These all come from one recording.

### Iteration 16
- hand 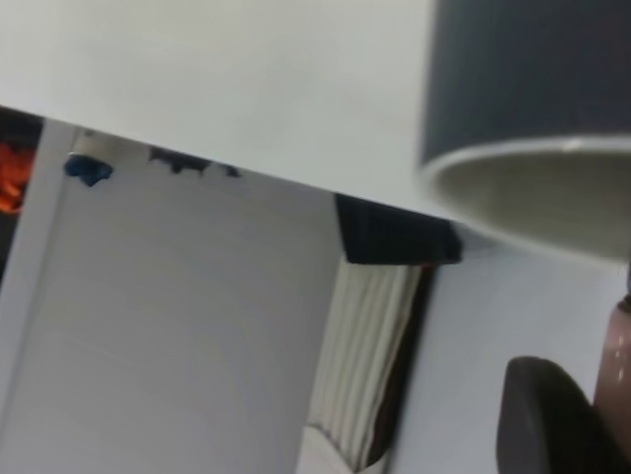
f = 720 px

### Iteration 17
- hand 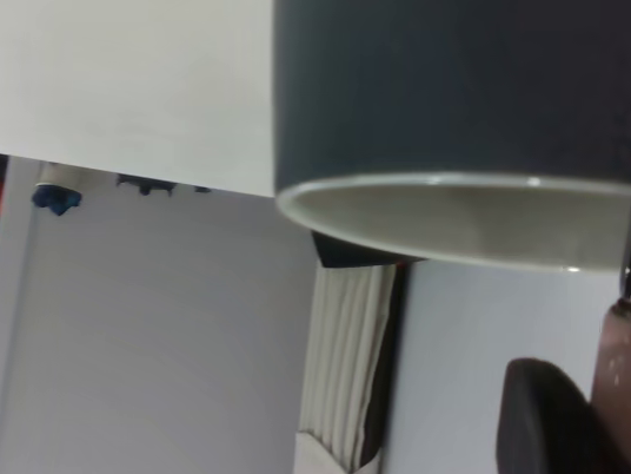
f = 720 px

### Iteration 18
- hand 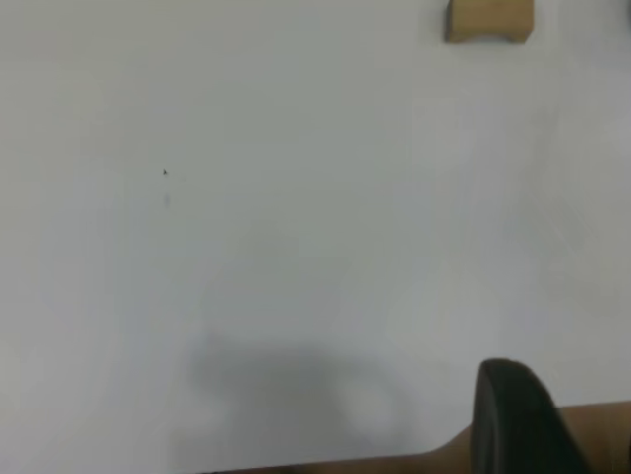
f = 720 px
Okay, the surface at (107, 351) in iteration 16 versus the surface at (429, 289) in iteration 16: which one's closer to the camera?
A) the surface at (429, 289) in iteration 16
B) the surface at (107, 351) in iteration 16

A) the surface at (429, 289) in iteration 16

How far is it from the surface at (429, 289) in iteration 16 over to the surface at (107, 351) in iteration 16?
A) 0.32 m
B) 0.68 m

B) 0.68 m

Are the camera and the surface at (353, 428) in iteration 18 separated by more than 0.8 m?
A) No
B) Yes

A) No

